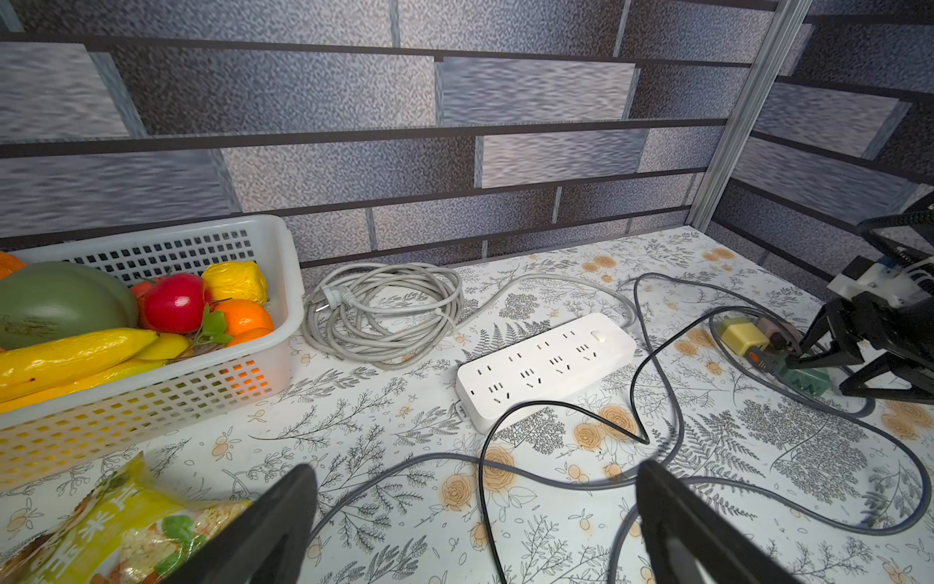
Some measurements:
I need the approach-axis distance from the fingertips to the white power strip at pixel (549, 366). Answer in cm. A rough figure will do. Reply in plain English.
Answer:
In the gripper's forward direction, the gap from the tips to the white power strip at pixel (549, 366) measures 24 centimetres.
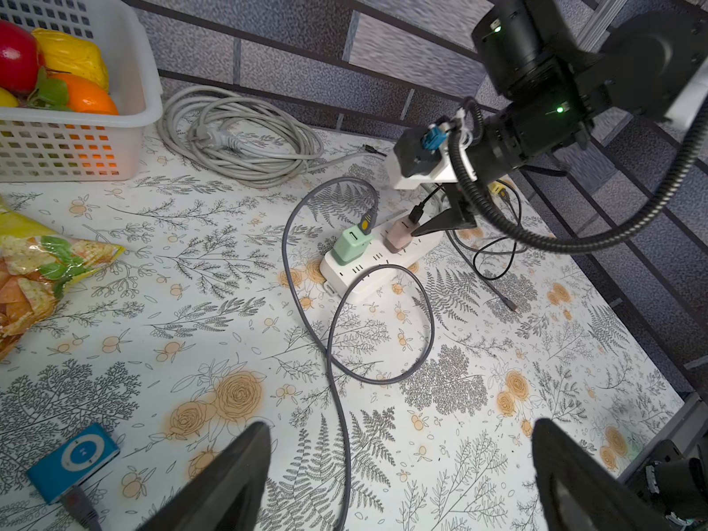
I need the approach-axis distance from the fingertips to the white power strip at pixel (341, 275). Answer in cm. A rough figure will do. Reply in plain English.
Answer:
In the gripper's forward direction, the gap from the tips to the white power strip at pixel (341, 275) measures 28 centimetres.
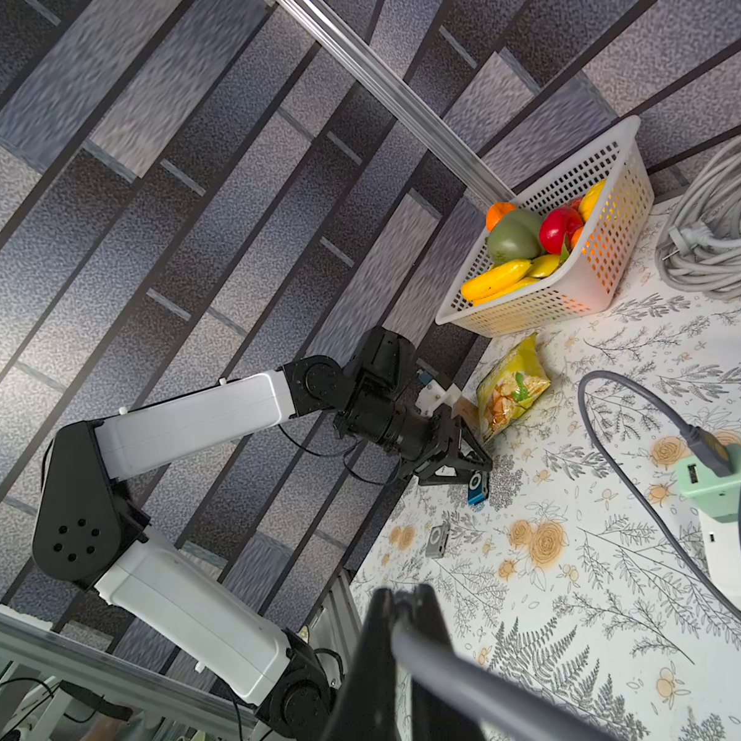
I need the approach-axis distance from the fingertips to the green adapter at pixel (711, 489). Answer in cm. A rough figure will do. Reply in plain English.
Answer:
In the gripper's forward direction, the gap from the tips to the green adapter at pixel (711, 489) measures 14 centimetres.
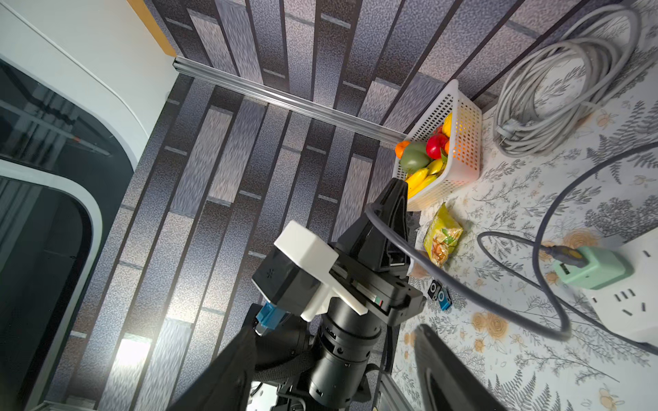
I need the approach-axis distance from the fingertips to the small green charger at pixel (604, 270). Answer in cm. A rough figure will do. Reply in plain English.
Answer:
In the gripper's forward direction, the gap from the tips to the small green charger at pixel (604, 270) measures 12 centimetres.
